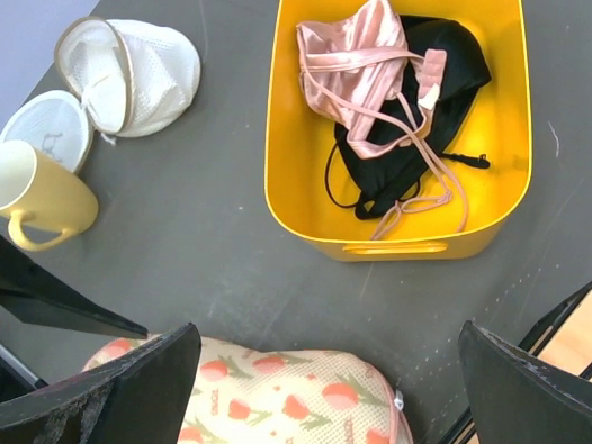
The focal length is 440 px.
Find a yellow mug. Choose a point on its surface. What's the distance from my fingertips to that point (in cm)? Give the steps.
Where the fingertips would meet: at (328, 333), depth ~ 14.9 cm
Yellow mug: at (26, 188), depth ~ 44.3 cm
Forward = object depth - fingertip depth = 44.3 - 14.9 = 29.4 cm
Right of the fingertips ~ -31.5 cm
Down from the fingertips ~ -10.7 cm
Distance = sqrt(forward**2 + right**2 + down**2) = sqrt(29.4**2 + (-31.5)**2 + (-10.7)**2) = 44.4 cm
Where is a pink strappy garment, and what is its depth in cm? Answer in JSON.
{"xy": [353, 59], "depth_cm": 40.9}
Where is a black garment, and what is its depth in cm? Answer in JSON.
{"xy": [386, 177], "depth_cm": 43.6}
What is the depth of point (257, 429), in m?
0.374
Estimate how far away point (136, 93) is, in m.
0.483
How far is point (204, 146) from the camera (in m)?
0.535
